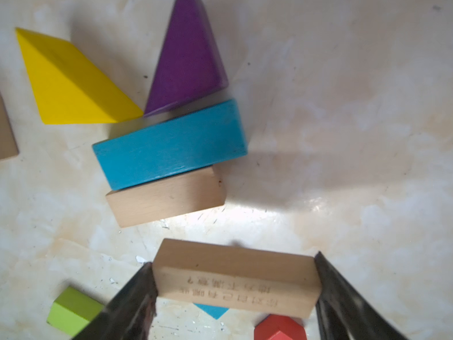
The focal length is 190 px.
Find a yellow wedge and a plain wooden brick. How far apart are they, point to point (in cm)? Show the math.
Yellow wedge: at (70, 81), depth ≈ 9.3 cm
Plain wooden brick: at (166, 197), depth ≈ 12.2 cm
Difference across the image ≈ 6.8 cm
Depth difference = 12.2 - 9.3 = 2.9 cm
Total distance = √(difference across the image² + depth difference²) = √(6.8² + 2.9²) = 7.4 cm
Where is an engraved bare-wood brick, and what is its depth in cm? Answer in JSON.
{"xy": [236, 281], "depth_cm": 8.5}
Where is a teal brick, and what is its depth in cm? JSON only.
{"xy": [169, 147], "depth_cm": 11.1}
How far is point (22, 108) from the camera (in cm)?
13.0
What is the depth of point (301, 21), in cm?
10.0
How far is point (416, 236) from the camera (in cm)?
12.7
